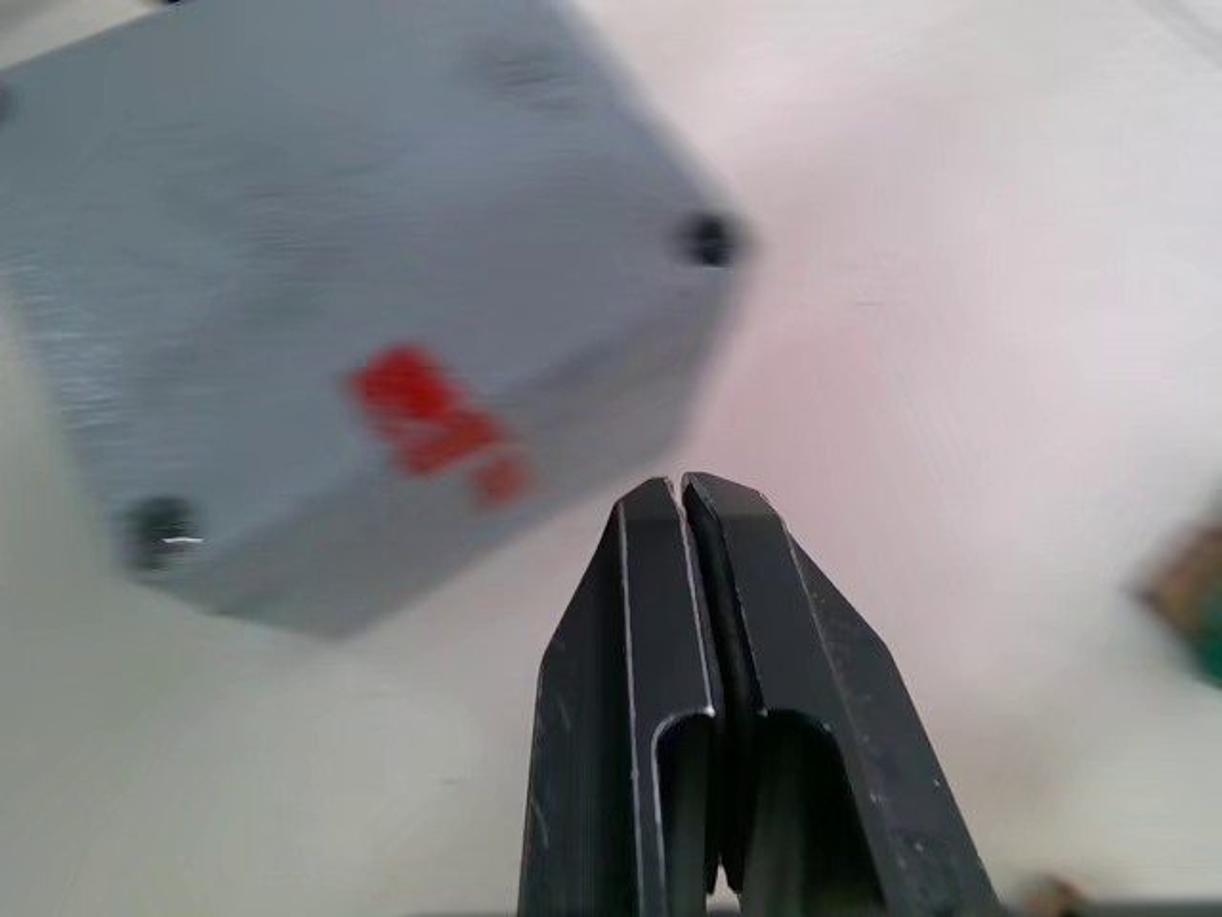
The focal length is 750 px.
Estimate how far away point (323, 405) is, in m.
0.091
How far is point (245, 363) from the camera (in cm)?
9.3
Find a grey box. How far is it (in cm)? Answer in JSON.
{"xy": [264, 199], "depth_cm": 9.9}
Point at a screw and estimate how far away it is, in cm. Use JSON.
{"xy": [163, 520], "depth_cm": 8.7}
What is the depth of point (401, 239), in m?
0.098
